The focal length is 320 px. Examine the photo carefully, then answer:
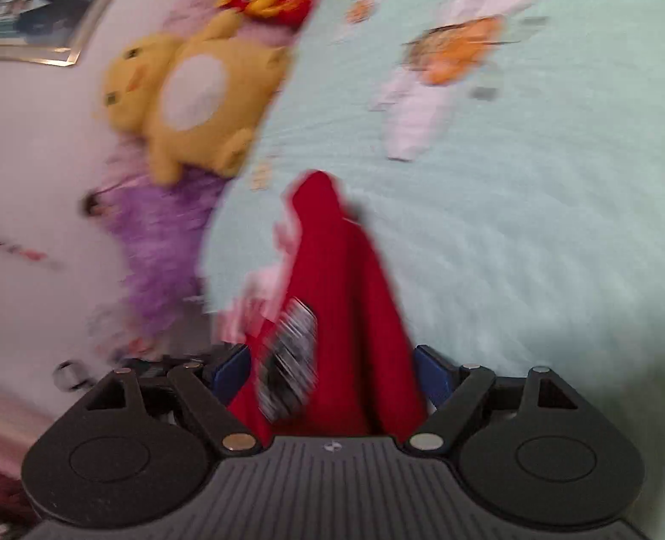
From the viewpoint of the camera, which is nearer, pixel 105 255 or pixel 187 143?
pixel 187 143

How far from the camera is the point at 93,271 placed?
1040 mm

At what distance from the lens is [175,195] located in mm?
914

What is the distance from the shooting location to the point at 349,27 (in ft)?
1.235

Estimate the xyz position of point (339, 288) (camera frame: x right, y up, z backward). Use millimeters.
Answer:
(3, -8, -137)

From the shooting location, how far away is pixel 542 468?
0.042m

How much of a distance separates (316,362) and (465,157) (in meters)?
0.115

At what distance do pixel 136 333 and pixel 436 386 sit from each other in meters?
1.397

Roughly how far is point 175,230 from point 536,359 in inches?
40.52

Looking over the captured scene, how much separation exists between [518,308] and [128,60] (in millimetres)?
1127

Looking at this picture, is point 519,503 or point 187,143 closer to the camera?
point 519,503

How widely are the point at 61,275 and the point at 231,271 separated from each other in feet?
3.522

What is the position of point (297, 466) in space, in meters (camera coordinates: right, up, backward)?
(-0.007, -0.037, -0.052)

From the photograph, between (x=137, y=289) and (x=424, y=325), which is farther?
(x=137, y=289)

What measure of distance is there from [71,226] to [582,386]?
4.848 feet

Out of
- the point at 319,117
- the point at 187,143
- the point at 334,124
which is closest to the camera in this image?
the point at 334,124

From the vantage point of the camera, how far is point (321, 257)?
147 millimetres

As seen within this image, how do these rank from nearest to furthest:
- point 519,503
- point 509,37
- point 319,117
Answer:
point 519,503 → point 509,37 → point 319,117

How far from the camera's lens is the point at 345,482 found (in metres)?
0.048

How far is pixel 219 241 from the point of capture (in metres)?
0.759

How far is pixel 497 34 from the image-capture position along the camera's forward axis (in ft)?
0.405

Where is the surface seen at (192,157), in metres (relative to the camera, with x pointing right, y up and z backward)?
(-0.406, 0.329, -0.821)

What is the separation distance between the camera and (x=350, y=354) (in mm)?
124
